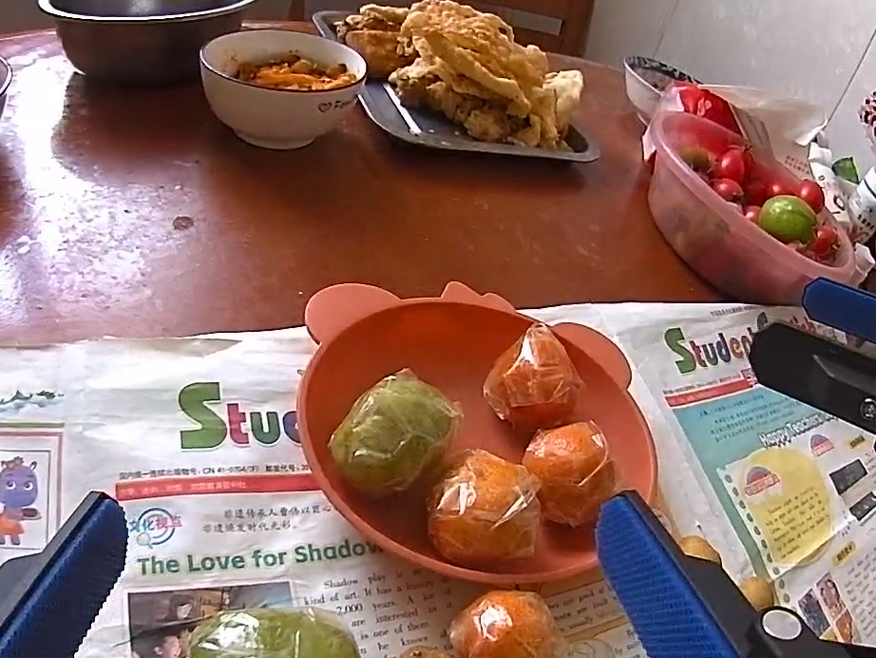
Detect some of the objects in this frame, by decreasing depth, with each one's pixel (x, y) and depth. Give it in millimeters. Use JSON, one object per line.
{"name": "metal tray", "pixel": [380, 101], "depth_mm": 467}
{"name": "white bowl", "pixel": [271, 119], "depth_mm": 350}
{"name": "orange plastic bowl", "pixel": [364, 334], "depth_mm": 255}
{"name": "orange wrapped fruit", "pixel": [535, 384], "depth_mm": 238}
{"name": "orange wrapped fruit", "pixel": [573, 465], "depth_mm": 208}
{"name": "green wrapped fruit", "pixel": [401, 431], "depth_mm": 202}
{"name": "orange wrapped fruit", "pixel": [485, 511], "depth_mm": 189}

